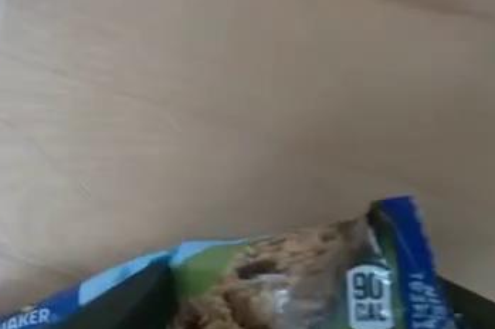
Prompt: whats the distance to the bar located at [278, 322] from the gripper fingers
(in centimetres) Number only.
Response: 3.0

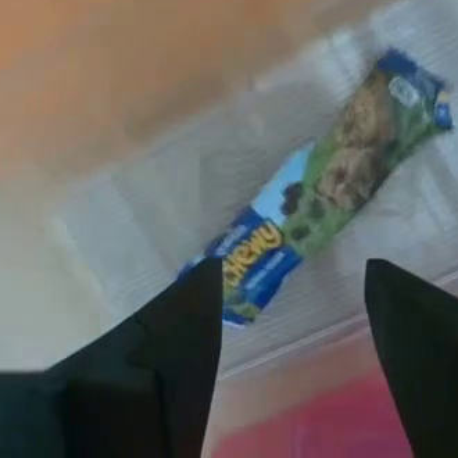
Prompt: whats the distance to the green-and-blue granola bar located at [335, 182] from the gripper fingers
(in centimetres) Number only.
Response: 6.2

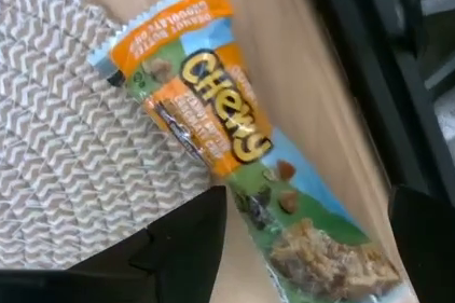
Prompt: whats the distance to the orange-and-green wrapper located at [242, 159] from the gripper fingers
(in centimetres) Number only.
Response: 2.2

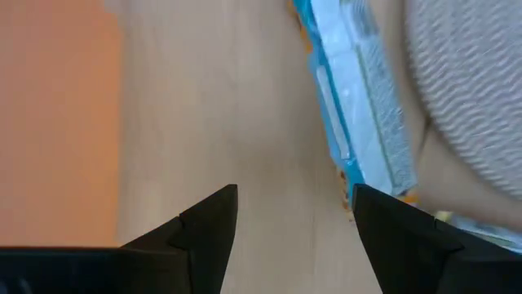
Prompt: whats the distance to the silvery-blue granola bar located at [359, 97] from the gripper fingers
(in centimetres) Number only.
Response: 6.0

